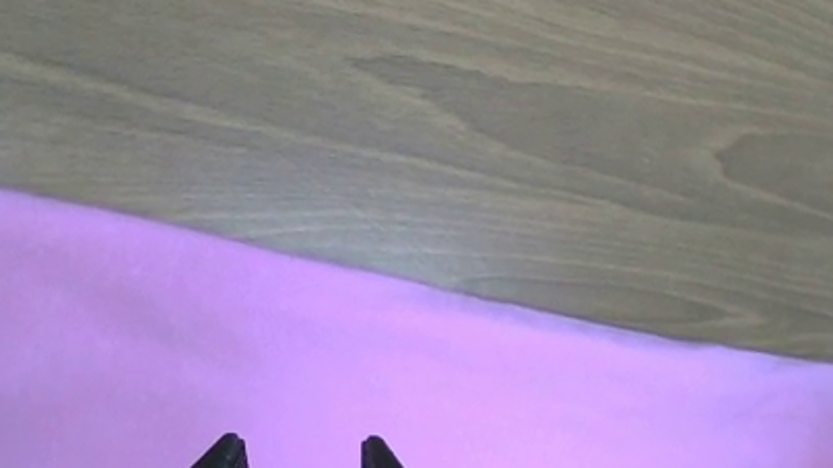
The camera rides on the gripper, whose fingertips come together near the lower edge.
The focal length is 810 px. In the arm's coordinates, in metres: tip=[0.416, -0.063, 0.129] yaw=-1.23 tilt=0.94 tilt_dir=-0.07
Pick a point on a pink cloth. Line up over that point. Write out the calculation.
Pink cloth: pixel (36, 355)
Spot straight below the gripper: (141, 401)
Offset right in the picture ≈ -0.030 m
Offset up in the picture ≈ 0.014 m
Picture right, in the arm's axes = (cos(yaw), sin(yaw)) = (cos(-1.23), sin(-1.23)) = (0.334, -0.942)
Picture up, in the arm's axes = (-sin(yaw), cos(yaw)) = (0.942, 0.334)
Move = offset right × picture right + offset up × picture up = -0.030 × (0.334, -0.942) + 0.014 × (0.942, 0.334) = (0.003, 0.033) m
Target = tip + move = (0.416, -0.063) + (0.003, 0.033) = (0.419, -0.030) m
Distance to move = √(0.003² + 0.033²) = 0.033 m
Lined up already (within 0.02 m)? 0.033 ≥ 0.02, so no
